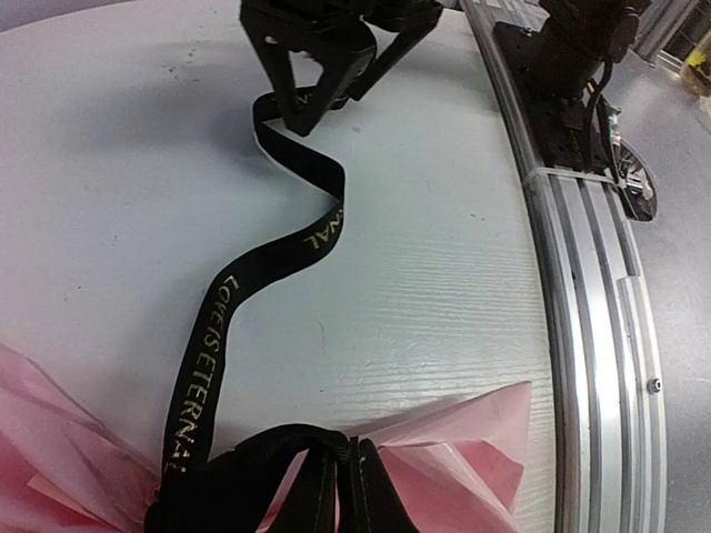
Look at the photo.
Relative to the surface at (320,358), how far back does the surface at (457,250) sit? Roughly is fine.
Estimated 0.04 m.

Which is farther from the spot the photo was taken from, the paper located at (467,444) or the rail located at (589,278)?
The rail is farther.

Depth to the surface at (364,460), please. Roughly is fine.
Approximately 0.08 m.

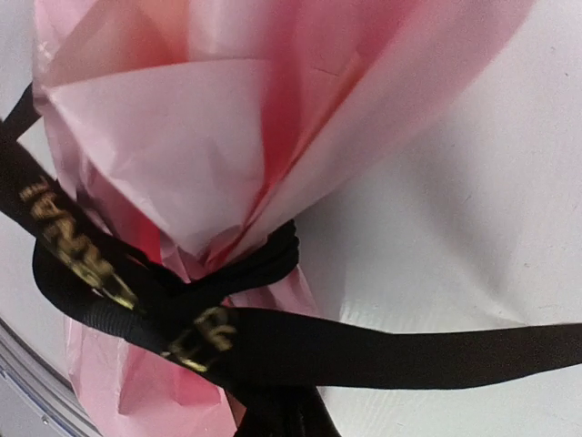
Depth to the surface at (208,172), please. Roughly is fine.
Approximately 0.07 m.

